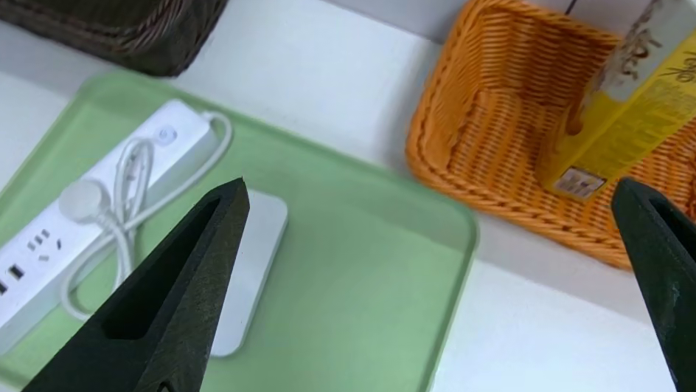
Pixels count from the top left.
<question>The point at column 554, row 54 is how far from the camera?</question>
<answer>around 42.7 cm</answer>
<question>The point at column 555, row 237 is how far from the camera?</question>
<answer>around 33.4 cm</answer>
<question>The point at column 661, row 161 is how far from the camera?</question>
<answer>around 44.2 cm</answer>
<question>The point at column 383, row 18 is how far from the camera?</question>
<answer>around 50.9 cm</answer>
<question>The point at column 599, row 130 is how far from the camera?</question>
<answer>around 32.8 cm</answer>
